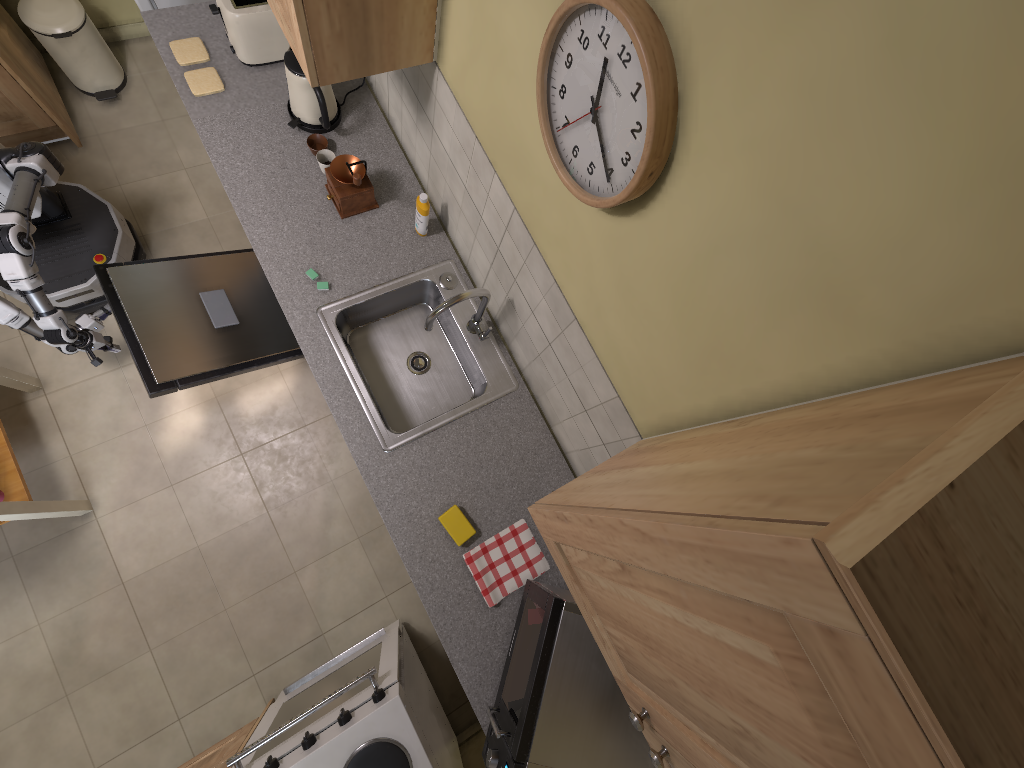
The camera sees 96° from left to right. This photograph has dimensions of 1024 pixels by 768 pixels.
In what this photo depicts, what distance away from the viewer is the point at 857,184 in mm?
489

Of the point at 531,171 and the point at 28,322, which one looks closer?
the point at 531,171

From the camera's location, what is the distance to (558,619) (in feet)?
3.924

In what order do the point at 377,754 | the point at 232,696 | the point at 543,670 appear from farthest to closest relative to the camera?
the point at 232,696
the point at 377,754
the point at 543,670

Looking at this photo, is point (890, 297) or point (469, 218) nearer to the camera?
point (890, 297)

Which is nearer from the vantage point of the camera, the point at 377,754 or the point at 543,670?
the point at 543,670

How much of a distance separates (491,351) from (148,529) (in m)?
1.760

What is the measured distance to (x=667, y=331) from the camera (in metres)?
0.858

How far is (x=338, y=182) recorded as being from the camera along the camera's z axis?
1.525 meters

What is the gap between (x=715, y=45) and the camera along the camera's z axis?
0.558 m

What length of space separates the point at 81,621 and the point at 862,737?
2.676 m

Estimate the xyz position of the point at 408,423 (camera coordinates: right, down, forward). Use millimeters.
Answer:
(-376, 144, 1670)

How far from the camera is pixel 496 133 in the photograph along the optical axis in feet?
3.594

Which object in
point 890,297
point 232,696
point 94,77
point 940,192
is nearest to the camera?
point 940,192

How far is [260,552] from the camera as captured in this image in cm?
211.2

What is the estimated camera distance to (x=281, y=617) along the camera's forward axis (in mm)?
2074

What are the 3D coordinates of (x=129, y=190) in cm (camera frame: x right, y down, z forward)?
(-194.6, -98.4, 233.9)

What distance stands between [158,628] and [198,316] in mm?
1344

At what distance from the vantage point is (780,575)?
13.73 inches

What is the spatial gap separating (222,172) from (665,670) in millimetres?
1867

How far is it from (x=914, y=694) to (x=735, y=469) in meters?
0.276

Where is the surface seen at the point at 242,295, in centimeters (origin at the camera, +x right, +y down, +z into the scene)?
(-124.4, -40.8, 212.2)

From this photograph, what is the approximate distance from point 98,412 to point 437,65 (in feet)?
6.994
